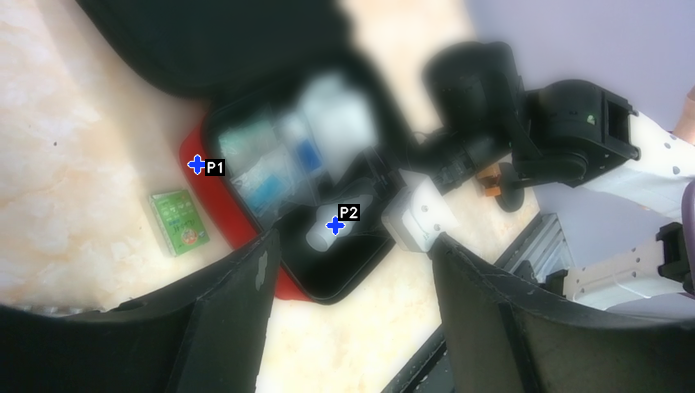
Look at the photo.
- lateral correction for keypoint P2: 20 millimetres left
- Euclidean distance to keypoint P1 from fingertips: 238 millimetres
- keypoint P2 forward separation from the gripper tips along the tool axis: 150 millimetres
